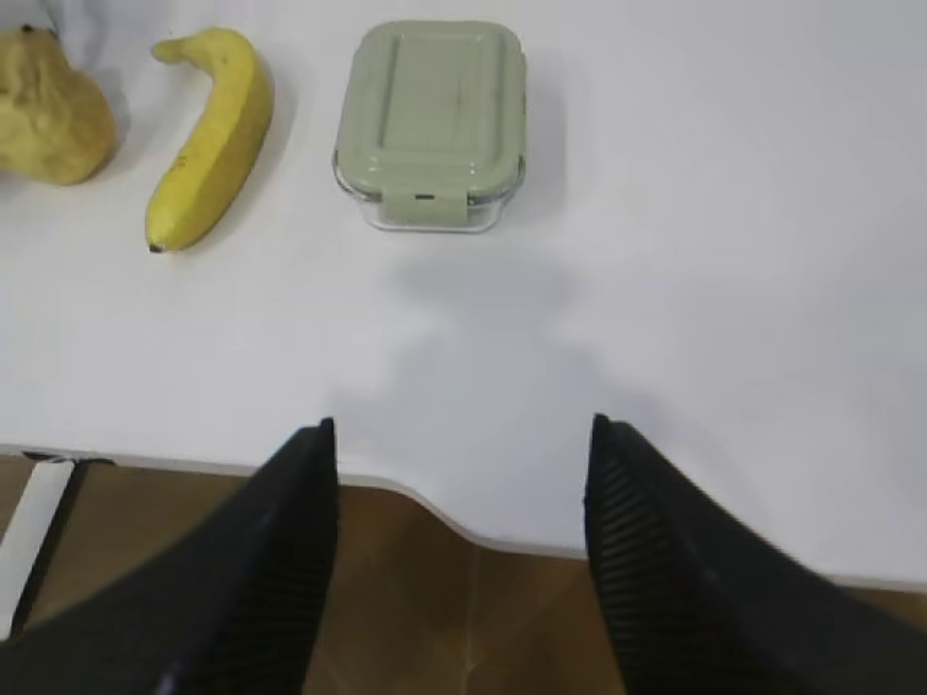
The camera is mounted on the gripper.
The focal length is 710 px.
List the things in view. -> A banana, a yellow-brown pear-shaped object, a clear container with a green lid, a white table and two dark gripper fingers.
Please estimate how far the pear near (49, 118) lies ahead of the gripper tips along its pointing axis. [millimeters] Leave out the unit. -> 334
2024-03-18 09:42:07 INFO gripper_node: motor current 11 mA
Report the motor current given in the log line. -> 11 mA
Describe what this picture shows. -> A gripper's two dark fingers reach toward a white table that holds a lidded container and some fruit near its far side.
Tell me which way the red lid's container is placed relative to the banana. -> The lid is pale green, not red; it's to the banana's right.
Left of the end effector or right of it, where's the pear near (49, 118)? -> left
